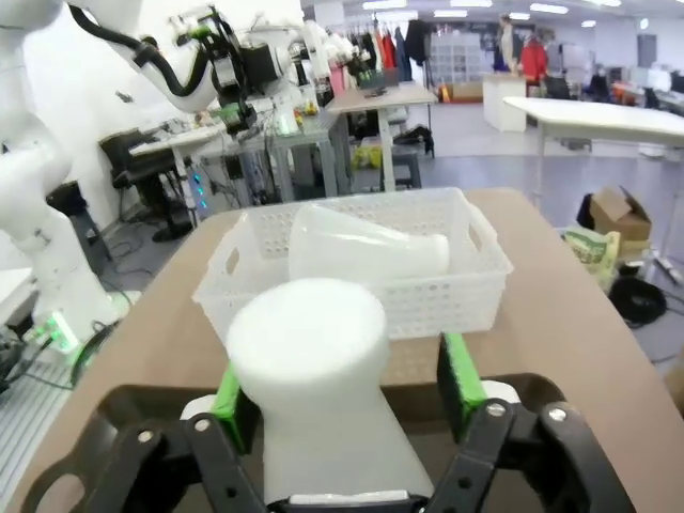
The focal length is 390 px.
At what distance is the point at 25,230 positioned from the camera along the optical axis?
0.472 metres

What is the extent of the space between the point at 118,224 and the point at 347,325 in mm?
3411

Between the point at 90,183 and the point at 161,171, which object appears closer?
the point at 161,171

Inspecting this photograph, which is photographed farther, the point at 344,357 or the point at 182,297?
the point at 182,297

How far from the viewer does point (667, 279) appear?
5.301ft

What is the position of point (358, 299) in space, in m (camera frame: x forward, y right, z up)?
(0.125, 0.005, -0.011)

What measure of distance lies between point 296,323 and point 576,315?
0.347m

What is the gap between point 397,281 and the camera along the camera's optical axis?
0.313 meters

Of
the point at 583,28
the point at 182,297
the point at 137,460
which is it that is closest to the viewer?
the point at 137,460

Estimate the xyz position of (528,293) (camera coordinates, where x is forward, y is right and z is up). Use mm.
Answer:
(395, 205, -30)

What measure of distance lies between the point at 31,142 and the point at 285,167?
1.635 metres

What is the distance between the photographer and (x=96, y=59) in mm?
2409

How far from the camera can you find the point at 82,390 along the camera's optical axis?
334mm

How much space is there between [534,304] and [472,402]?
32.4 centimetres

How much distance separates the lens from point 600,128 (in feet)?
4.161

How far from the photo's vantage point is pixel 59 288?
1.806ft

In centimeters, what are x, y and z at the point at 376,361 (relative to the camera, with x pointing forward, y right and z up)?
(11.2, 1.0, -2.8)

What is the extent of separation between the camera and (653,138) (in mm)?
1223

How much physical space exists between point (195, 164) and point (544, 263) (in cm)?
212.2

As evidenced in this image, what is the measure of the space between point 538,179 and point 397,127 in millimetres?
2980

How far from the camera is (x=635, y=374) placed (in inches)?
10.55

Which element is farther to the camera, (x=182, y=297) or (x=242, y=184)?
(x=242, y=184)

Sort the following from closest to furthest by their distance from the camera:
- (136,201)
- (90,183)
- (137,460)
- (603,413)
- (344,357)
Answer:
1. (137,460)
2. (344,357)
3. (603,413)
4. (90,183)
5. (136,201)
